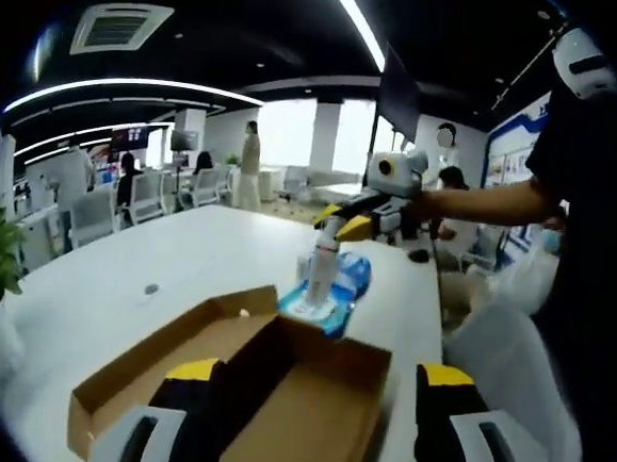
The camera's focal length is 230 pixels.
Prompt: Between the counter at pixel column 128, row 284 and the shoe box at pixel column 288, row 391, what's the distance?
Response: around 468 millimetres

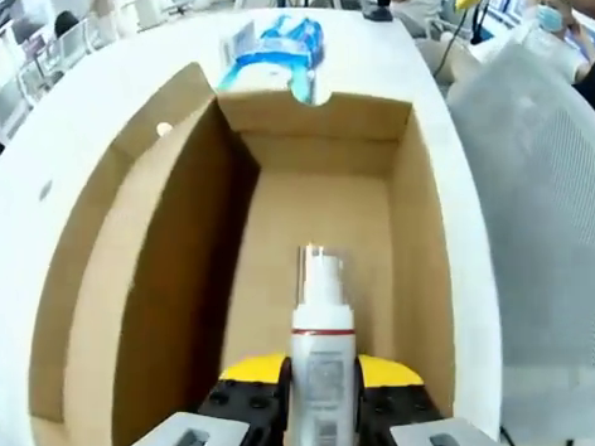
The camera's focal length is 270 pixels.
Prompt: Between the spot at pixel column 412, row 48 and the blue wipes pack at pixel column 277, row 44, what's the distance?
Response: around 305 millimetres

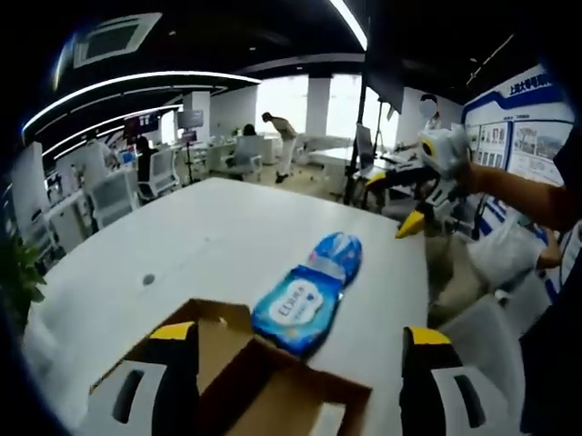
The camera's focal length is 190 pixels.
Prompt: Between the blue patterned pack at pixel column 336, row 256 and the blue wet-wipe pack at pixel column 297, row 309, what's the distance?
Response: around 153 millimetres

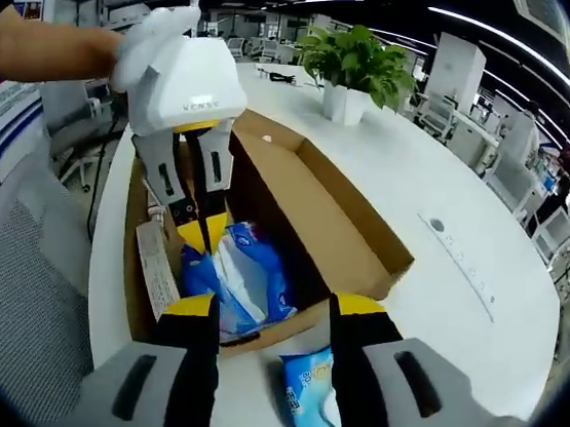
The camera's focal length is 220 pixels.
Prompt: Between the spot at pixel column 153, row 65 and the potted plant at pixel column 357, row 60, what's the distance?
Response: around 545 millimetres

